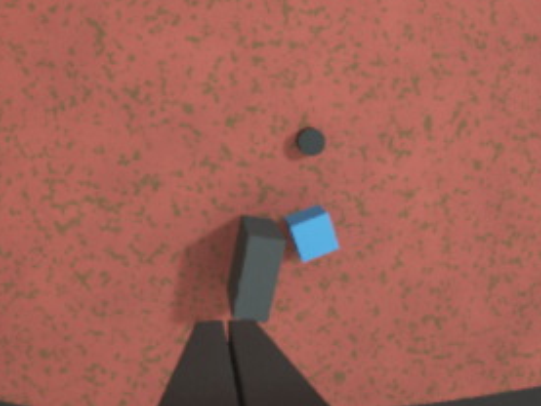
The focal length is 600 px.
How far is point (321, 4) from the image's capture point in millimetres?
433

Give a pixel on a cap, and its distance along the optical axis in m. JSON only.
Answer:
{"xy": [311, 141], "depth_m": 0.440}

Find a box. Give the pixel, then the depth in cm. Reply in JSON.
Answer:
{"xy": [254, 268], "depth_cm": 40.8}

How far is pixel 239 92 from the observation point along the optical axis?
439 millimetres

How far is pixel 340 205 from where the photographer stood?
0.469 metres

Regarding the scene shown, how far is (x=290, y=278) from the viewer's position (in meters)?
0.477

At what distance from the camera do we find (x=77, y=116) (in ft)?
1.396

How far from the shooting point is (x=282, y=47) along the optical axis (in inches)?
17.16

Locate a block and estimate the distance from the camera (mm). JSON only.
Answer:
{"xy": [311, 233], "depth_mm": 440}
